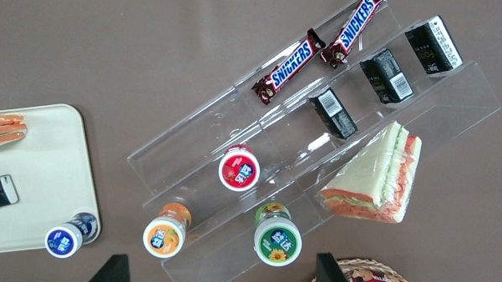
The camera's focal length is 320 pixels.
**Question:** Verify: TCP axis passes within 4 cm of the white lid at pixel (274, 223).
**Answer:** No.

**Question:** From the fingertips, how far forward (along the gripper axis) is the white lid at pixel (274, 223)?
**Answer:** 0.213 m.

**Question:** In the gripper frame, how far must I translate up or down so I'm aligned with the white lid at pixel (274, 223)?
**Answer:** 0.064 m down.

